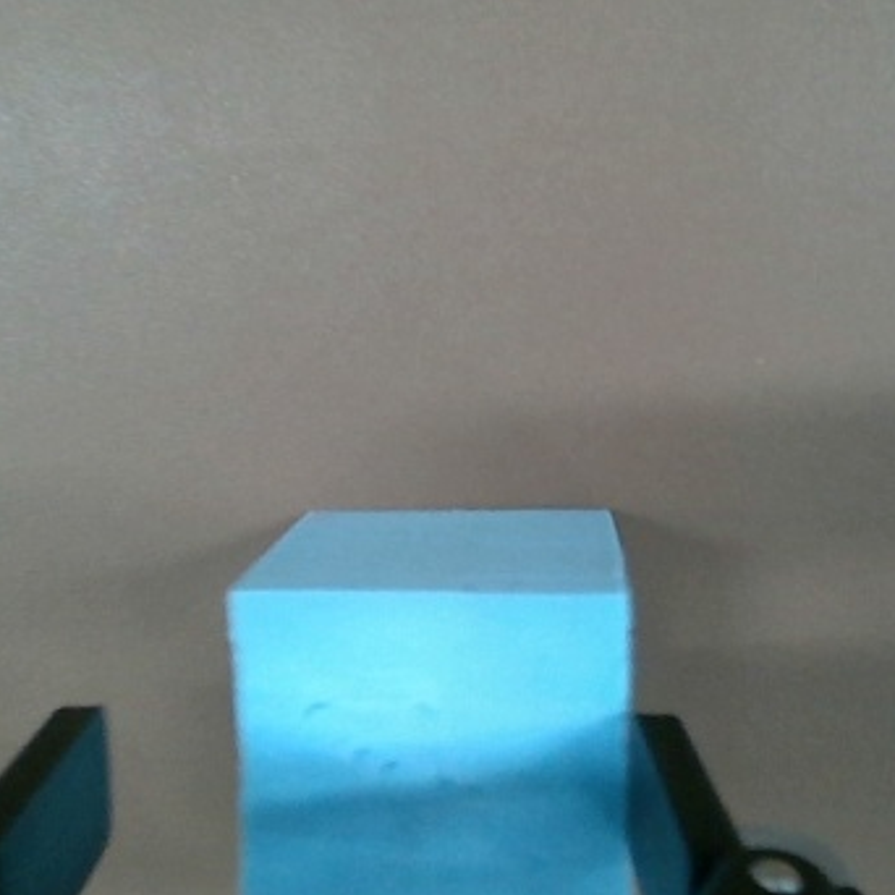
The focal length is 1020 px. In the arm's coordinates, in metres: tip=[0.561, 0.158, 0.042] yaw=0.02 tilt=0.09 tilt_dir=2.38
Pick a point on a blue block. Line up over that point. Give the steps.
Blue block: pixel (427, 660)
Going straight down, the gripper lands at: (376, 746)
Error right in the image ≈ 0.009 m
Error up in the image ≈ 0.020 m
Image right, in the arm's axes = (cos(yaw), sin(yaw)) = (cos(0.02), sin(0.02)) = (1.000, 0.020)
Image up, in the arm's axes = (-sin(yaw), cos(yaw)) = (-0.020, 1.000)
Move = error right · image right + error up · image up = 0.009 · (1.000, 0.020) + 0.020 · (-0.020, 1.000) = (0.009, 0.020) m
Goal = tip + move = (0.561, 0.158) + (0.009, 0.020) = (0.570, 0.178) m
Distance to move = √(0.009² + 0.020²) = 0.022 m
Lined up before moving (within 0.02 m)? 0.022 ≥ 0.02, so no
